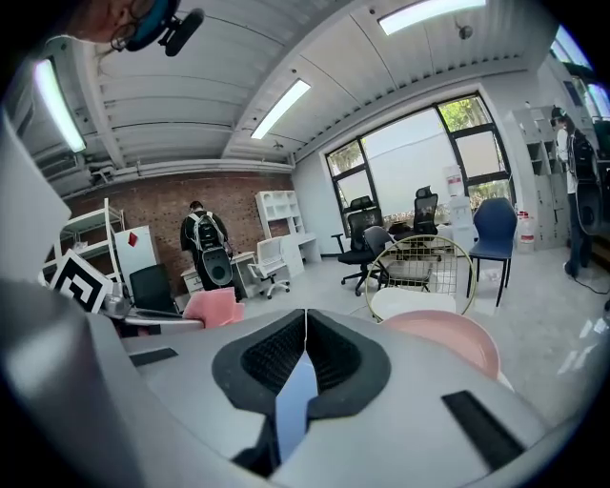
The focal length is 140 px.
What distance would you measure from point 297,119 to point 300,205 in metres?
2.063

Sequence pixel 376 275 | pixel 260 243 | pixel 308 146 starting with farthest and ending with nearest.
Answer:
pixel 308 146
pixel 260 243
pixel 376 275

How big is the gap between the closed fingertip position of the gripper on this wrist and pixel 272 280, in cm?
237.3

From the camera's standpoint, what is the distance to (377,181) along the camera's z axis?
2641 millimetres

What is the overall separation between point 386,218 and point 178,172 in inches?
158.47

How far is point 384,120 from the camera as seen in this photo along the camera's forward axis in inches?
81.65

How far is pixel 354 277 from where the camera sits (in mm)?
1842

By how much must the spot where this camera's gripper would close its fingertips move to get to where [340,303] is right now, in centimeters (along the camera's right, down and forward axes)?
(38.6, 68.2, 141.4)

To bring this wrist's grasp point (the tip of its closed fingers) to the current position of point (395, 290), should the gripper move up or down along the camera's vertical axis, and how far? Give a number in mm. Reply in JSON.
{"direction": "down", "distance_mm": 232}

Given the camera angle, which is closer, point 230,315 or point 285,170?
point 230,315

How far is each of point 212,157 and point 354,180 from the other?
3147 millimetres

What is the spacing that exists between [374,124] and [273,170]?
2.451 metres

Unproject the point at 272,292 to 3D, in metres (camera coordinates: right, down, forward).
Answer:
(-0.585, 0.901, 2.294)

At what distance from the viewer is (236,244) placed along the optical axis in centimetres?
272.0

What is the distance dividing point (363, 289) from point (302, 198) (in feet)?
9.144

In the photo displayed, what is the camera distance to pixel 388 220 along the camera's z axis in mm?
2673

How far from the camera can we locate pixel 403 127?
1987 mm

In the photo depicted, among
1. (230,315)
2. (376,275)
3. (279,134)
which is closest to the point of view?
(230,315)

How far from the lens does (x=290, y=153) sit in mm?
3421

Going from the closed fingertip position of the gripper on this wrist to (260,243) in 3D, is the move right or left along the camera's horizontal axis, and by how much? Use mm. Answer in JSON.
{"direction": "left", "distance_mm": 643}

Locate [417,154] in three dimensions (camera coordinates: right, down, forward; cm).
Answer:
(198.3, -149.6, 198.9)

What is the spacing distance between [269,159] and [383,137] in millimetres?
2747

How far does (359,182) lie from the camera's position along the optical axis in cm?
293.7

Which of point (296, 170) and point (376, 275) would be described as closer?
point (376, 275)

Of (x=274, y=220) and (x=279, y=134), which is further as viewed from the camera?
(x=274, y=220)

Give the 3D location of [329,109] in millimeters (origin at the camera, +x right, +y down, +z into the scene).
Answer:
(394, -2296, 2038)

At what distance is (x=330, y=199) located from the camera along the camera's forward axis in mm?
3234
